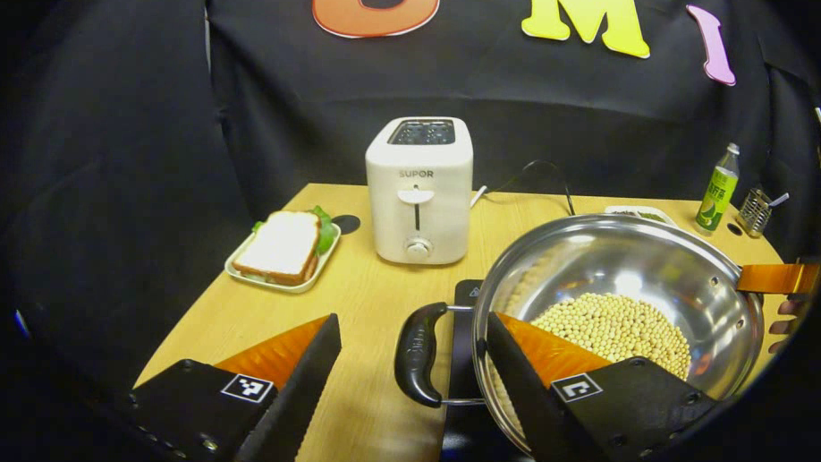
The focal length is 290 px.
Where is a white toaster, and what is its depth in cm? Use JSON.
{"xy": [419, 153], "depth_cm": 28.6}
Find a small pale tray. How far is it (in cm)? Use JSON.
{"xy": [232, 272], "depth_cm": 29.0}
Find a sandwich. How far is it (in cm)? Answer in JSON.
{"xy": [276, 260], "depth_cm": 28.6}
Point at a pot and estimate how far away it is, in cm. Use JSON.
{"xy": [587, 254], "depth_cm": 22.0}
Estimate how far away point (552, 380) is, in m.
0.073
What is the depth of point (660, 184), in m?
0.547
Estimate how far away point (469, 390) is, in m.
0.158
